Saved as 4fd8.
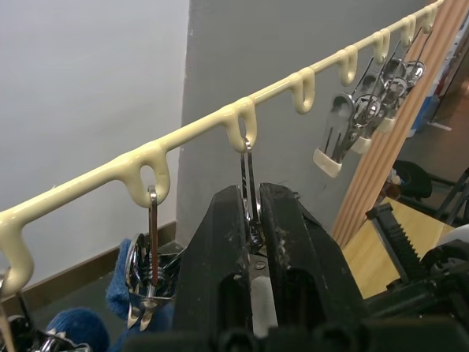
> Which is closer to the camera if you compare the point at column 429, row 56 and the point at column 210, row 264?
The point at column 210, row 264.
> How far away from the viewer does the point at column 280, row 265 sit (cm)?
About 6.6 cm from the camera.
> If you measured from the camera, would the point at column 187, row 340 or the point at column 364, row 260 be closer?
The point at column 187, row 340, by the look of it.
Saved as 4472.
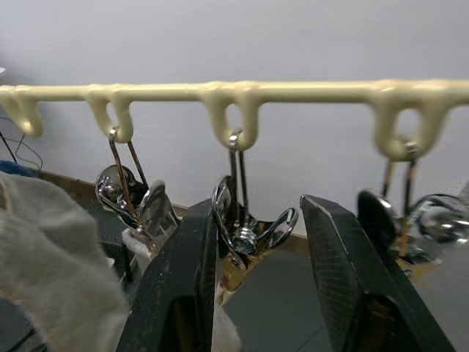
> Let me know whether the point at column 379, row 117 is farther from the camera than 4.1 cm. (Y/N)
Y
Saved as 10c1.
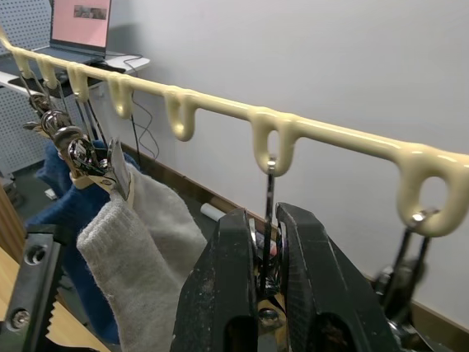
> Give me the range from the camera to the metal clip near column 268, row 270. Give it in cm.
I'd say 9.0 cm.
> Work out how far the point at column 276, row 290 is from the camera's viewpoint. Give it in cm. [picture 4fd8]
I'd estimate 6.7 cm.
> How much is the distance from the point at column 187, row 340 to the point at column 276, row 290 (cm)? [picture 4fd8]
About 2.4 cm, straight-line.
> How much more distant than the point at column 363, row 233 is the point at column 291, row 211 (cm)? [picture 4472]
That's about 3.3 cm.
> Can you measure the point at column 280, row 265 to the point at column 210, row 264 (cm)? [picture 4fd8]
Roughly 1.5 cm in a straight line.
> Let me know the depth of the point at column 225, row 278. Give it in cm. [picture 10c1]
It's 6.6 cm away.
